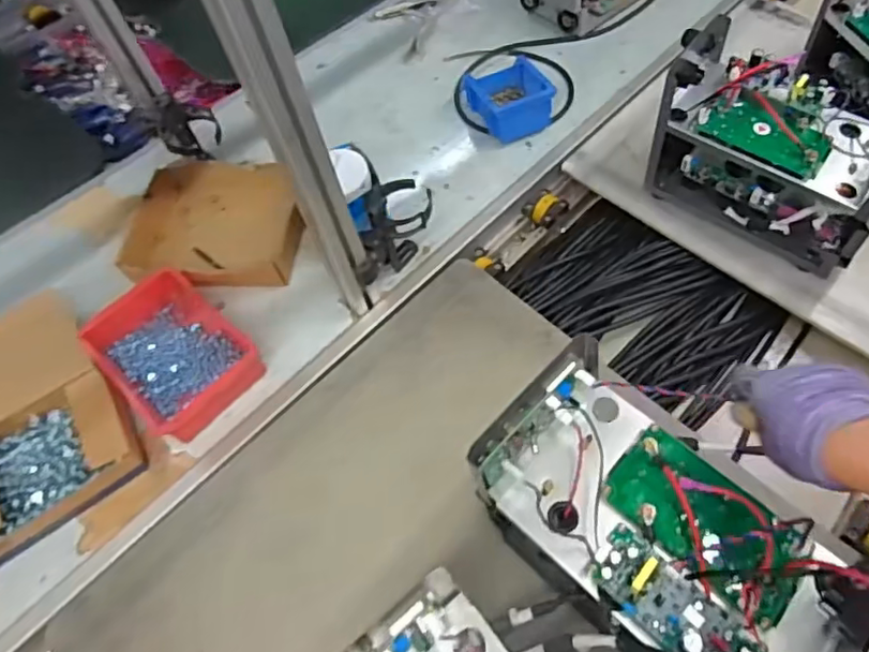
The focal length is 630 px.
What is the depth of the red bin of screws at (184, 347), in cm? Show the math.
Edges: (119, 297), (223, 413)
Real size ~ 18.7 cm
Size in pixels = sqrt((223 - 119)**2 + (413 - 297)**2) = 156 px
Depth = focal length * real size / size in pixels = 630 * 18.7 / 156 = 75.5 cm
